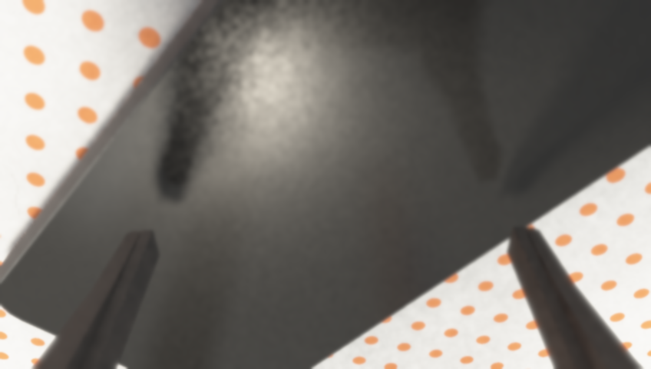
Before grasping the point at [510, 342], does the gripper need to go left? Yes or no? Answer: No
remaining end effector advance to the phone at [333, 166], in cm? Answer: Around 0.9 centimeters
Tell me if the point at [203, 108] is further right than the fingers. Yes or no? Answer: No
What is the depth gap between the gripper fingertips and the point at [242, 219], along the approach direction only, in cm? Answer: Around 0.9 centimeters
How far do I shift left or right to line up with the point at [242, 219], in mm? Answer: 16 millimeters to the left
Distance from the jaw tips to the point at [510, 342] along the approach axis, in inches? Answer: Around 0.7 inches
